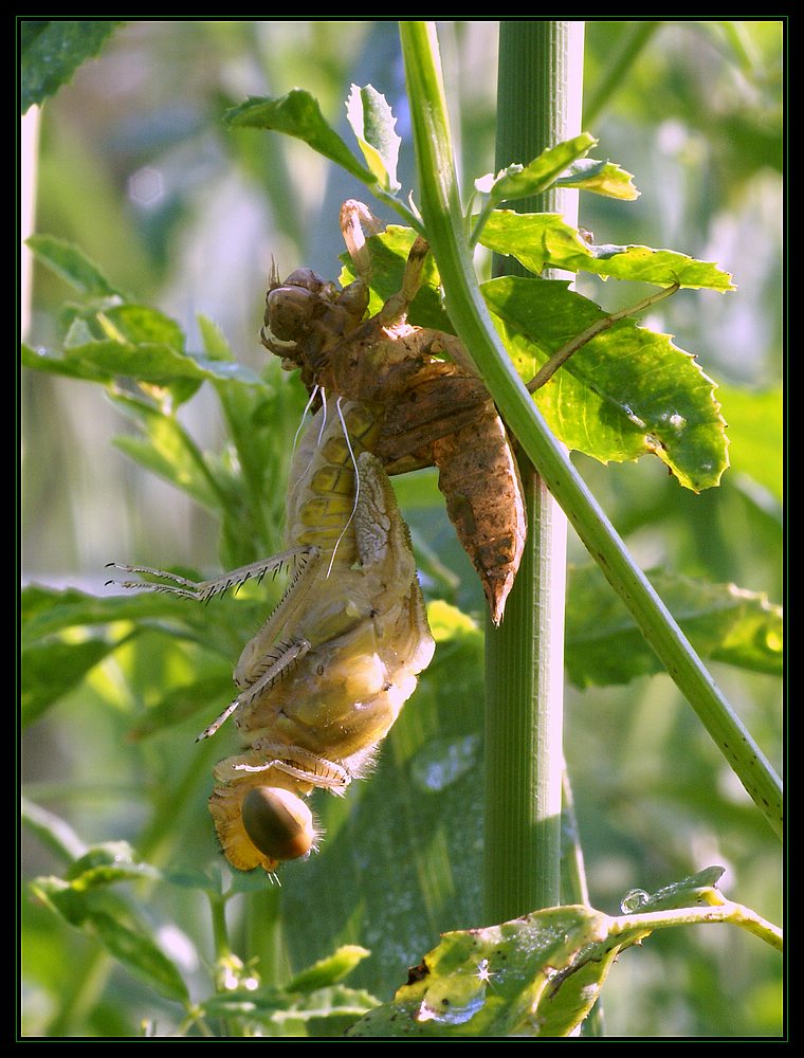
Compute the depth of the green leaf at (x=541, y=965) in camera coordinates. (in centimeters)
9.4 centimeters
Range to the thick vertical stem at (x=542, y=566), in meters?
0.103 meters
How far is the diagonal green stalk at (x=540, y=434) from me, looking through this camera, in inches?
3.7 inches
